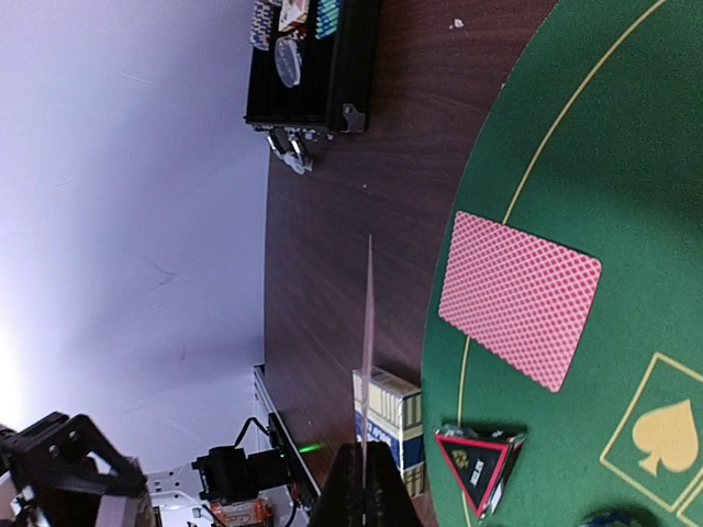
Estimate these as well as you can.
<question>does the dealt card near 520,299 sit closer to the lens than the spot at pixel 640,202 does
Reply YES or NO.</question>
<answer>NO</answer>
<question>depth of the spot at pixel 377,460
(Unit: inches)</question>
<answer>About 3.1 in</answer>
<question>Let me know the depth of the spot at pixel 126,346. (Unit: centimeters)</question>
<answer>About 55.8 cm</answer>
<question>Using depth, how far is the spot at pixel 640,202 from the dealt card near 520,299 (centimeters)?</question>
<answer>About 7.3 cm</answer>
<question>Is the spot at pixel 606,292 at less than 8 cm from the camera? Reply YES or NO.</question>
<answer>NO</answer>
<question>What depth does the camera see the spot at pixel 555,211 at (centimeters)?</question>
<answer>About 14.3 cm</answer>
